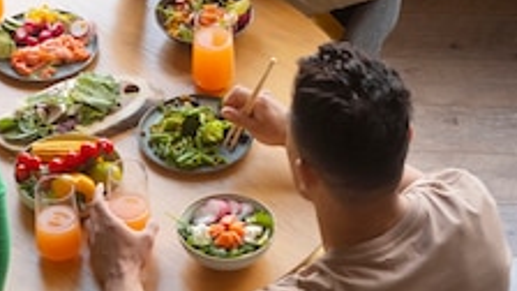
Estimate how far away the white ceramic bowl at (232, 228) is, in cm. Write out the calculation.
Opposite edges: (177, 232), (274, 232)
True span ~ 14.7 cm
Span in the image = 274 - 177 = 97 px
Focal length ~ 1650 px
Distance = focal length * true span / span in the image = 1650 * 14.7 / 97 = 250.1 cm
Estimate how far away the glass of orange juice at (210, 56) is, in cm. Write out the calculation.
Opposite edges: (212, 5), (212, 96)
True span ~ 15.4 cm
Span in the image = 96 - 5 = 91 px
Distance = focal length * true span / span in the image = 1650 * 15.4 / 91 = 279.2 cm
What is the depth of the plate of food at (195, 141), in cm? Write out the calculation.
Opposite edges: (138, 136), (251, 136)
True span ~ 18.4 cm
Span in the image = 251 - 138 = 113 px
Distance = focal length * true span / span in the image = 1650 * 18.4 / 113 = 268.7 cm
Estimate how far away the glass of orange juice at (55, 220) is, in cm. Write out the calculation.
Opposite edges: (58, 175), (58, 264)
True span ~ 13.6 cm
Span in the image = 264 - 175 = 89 px
Distance = focal length * true span / span in the image = 1650 * 13.6 / 89 = 252.1 cm
